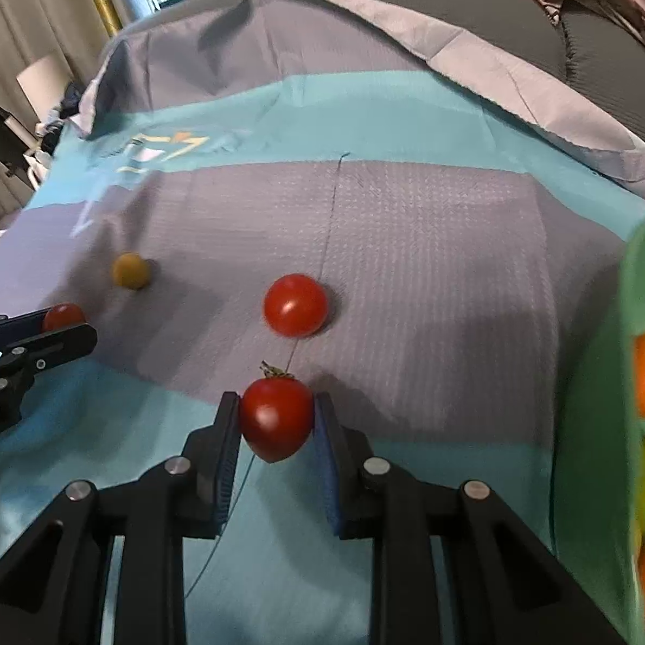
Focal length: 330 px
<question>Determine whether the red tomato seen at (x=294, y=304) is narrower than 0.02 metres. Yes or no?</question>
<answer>no</answer>
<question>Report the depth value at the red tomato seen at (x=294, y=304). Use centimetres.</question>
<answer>It's 15.3 centimetres away.</answer>
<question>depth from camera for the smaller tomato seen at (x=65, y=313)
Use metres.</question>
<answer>Estimated at 0.156 metres.</answer>
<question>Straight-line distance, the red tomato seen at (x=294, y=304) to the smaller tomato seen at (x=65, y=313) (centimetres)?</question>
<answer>My estimate is 12.5 centimetres.</answer>
